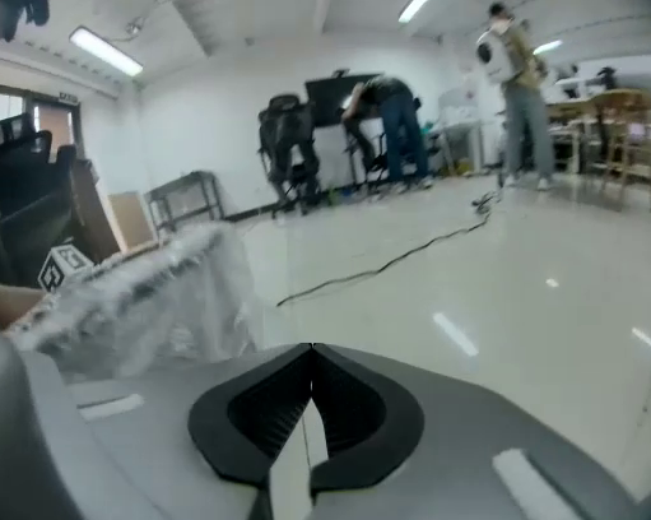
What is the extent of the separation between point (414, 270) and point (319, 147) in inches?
111.19

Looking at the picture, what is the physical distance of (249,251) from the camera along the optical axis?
1.087 metres

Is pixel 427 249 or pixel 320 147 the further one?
pixel 320 147

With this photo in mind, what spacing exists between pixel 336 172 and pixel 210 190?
2048mm

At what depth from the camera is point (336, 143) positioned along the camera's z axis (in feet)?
8.817

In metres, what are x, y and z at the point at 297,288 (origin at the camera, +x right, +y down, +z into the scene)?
(-0.086, 0.088, 0.581)

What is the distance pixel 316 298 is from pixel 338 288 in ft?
0.225

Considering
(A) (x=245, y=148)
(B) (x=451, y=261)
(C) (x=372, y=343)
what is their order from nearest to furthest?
1. (C) (x=372, y=343)
2. (B) (x=451, y=261)
3. (A) (x=245, y=148)

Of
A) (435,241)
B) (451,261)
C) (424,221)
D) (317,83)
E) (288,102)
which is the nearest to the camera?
(451,261)

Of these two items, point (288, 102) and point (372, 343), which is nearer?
point (372, 343)

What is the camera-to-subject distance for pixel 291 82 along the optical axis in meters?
2.320

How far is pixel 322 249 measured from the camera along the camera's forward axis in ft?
2.785

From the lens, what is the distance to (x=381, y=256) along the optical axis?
654 mm

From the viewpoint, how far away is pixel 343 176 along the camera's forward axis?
291.3cm

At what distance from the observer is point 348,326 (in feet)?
1.294

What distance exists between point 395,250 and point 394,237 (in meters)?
0.139

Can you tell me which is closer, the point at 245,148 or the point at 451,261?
the point at 451,261

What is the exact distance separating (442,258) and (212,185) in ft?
10.666

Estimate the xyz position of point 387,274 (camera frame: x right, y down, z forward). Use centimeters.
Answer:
(18.1, 4.3, 54.5)

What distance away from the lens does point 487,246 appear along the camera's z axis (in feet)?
1.781

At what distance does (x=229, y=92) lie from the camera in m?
2.203

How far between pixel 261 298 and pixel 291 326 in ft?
0.603

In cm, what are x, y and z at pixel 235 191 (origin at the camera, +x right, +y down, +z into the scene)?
(-145.9, -110.5, 281.7)
